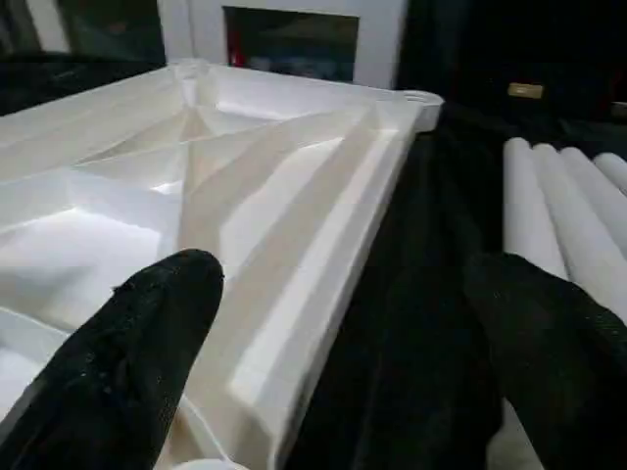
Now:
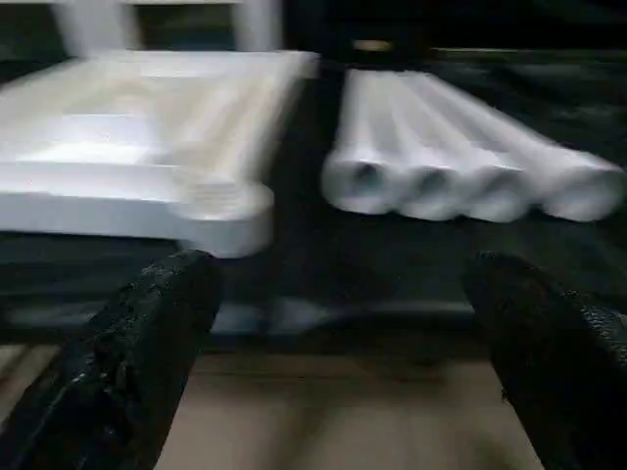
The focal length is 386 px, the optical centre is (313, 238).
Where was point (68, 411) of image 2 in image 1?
on the gripper
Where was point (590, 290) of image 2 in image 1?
out of view
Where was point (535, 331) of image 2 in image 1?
on the gripper
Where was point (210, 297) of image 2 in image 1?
on the gripper
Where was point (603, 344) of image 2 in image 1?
on the gripper
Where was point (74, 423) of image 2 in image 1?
on the gripper
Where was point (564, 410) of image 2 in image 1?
on the gripper
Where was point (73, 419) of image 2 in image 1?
on the gripper
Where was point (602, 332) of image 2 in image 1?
on the gripper
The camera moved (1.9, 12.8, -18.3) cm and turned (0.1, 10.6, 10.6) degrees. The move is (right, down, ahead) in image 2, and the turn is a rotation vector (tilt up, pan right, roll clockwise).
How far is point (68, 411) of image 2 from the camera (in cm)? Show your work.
Same point in image 1: it moves with the camera, so can't triangulate
Estimated depth ≈ 5.4 cm
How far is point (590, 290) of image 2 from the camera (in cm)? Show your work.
Same point in image 1: out of view, so can't triangulate
Estimated depth ≈ 27.3 cm
